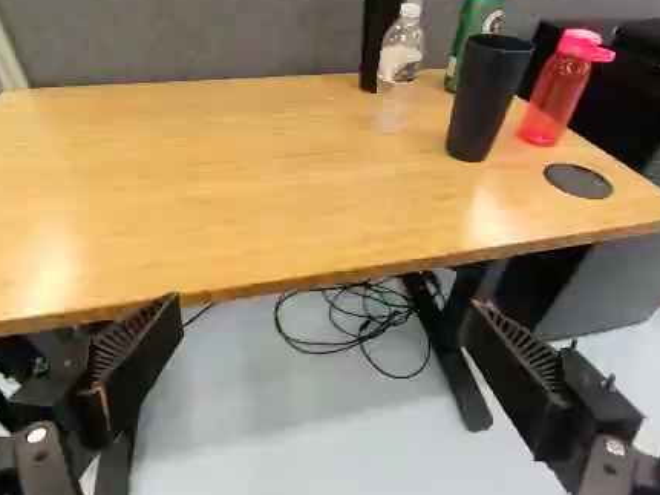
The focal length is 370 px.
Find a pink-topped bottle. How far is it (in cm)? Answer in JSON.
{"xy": [562, 80], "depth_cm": 53.9}
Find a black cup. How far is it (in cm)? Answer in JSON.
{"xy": [495, 57], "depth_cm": 45.7}
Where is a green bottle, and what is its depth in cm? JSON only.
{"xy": [481, 17], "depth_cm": 66.8}
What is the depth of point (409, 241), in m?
0.430
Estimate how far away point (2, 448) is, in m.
0.103
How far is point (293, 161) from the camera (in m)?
0.549
